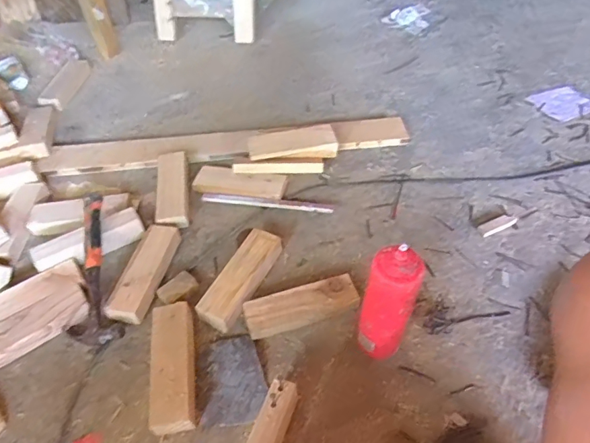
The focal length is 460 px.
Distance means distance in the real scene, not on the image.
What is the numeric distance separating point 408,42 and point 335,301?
0.986 metres

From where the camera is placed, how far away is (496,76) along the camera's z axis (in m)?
1.294

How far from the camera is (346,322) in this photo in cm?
77.6

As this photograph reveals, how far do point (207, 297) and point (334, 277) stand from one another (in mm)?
222

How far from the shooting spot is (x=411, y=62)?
133.8cm

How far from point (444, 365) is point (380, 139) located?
549mm

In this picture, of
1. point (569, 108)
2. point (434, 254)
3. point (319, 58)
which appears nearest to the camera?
point (434, 254)

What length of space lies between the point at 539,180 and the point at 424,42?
649mm

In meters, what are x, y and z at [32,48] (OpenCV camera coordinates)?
(-0.833, -0.547, 1.461)

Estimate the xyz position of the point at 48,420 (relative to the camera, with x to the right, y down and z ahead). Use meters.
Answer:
(-0.373, 0.300, 0.695)

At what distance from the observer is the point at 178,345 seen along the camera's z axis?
28.27 inches

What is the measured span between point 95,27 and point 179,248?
2.776 ft

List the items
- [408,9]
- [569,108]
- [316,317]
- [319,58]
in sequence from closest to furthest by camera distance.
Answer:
[316,317] < [569,108] < [319,58] < [408,9]

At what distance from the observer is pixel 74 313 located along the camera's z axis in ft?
2.609

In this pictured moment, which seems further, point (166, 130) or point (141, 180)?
point (166, 130)

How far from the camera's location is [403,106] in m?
1.184

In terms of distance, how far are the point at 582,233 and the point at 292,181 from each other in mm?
589

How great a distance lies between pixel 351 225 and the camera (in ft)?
3.064

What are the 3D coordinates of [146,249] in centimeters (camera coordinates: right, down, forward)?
(-28.1, 5.3, 87.1)

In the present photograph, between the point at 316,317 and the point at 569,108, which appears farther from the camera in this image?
the point at 569,108

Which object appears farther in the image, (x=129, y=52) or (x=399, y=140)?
(x=129, y=52)

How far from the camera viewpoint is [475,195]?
0.980 metres

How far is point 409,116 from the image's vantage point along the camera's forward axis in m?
1.152
